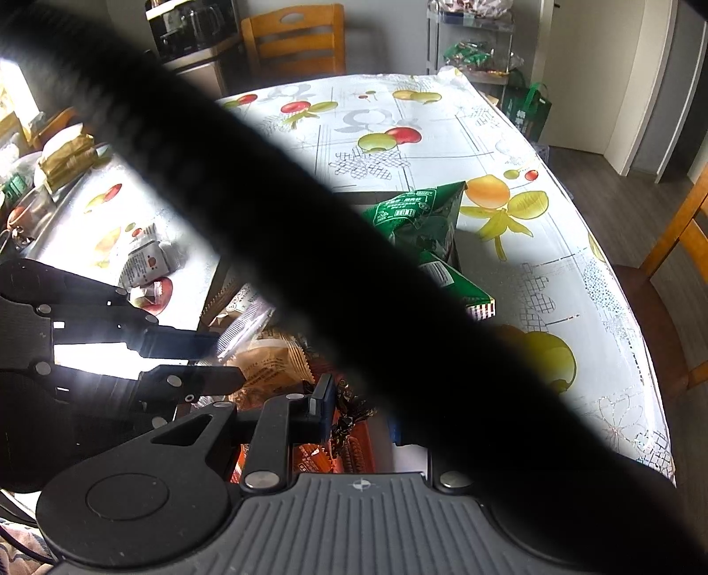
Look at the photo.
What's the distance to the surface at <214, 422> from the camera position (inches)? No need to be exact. around 3 inches
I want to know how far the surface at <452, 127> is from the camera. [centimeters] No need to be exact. around 43 centimeters
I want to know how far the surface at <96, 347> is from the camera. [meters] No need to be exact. around 0.27 meters
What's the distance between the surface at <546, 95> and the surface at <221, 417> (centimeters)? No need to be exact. around 177 centimeters
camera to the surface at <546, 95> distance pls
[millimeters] around 1171 millimeters
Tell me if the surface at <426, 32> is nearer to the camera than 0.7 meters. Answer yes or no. no
